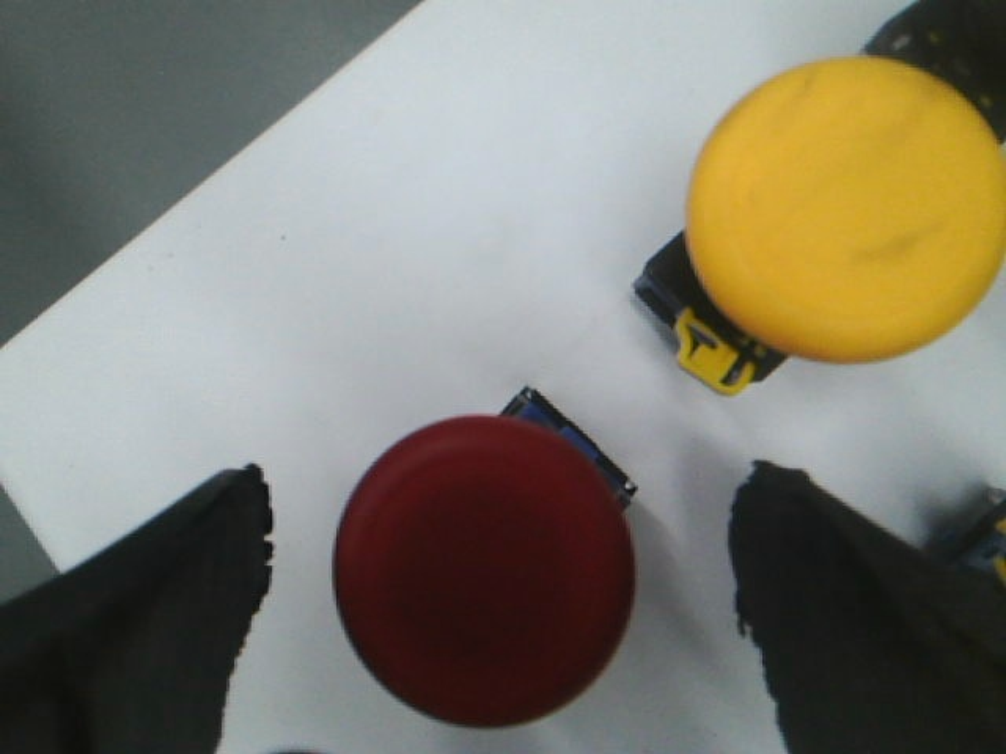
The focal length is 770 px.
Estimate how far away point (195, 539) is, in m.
0.092
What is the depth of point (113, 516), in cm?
18.1
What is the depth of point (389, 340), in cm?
17.6
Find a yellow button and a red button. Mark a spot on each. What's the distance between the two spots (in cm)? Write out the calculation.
Yellow button: pixel (846, 195), depth ≈ 9.4 cm
Red button: pixel (488, 569), depth ≈ 9.4 cm
Offset in the image plane ≈ 6.3 cm
Depth offset = 9.4 − 9.4 = 0.0 cm
Total distance = √(offset in the image plane² + depth offset²) = √(6.3² + 0.0²) = 6.3 cm
